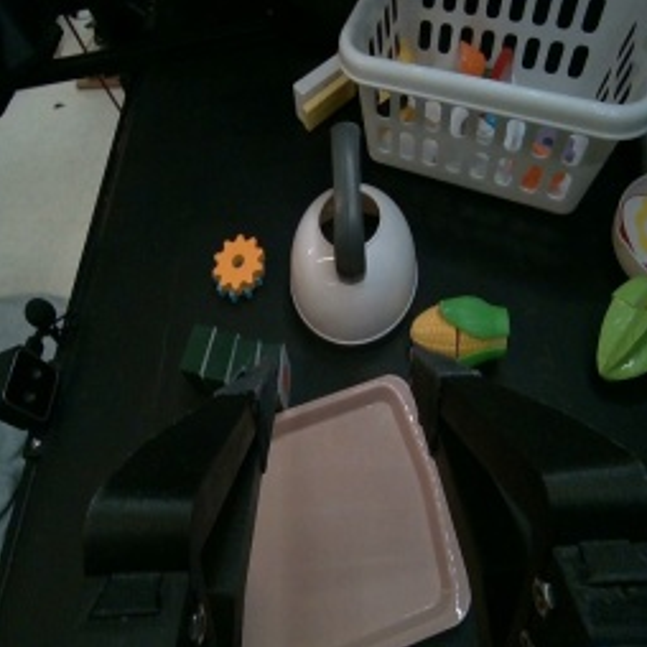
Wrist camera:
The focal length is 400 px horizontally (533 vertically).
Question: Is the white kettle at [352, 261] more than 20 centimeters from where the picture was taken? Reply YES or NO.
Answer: YES.

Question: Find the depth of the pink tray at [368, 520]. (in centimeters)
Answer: Close to 31.3 centimeters.

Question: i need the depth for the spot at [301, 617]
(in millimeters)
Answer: Depth: 290 millimeters.

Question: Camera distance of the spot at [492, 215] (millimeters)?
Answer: Estimated at 423 millimeters.

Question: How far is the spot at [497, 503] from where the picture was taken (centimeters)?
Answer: Roughly 11.0 centimeters.

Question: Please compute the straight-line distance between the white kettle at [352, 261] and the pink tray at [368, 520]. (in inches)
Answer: Around 6.0 inches, point to point.

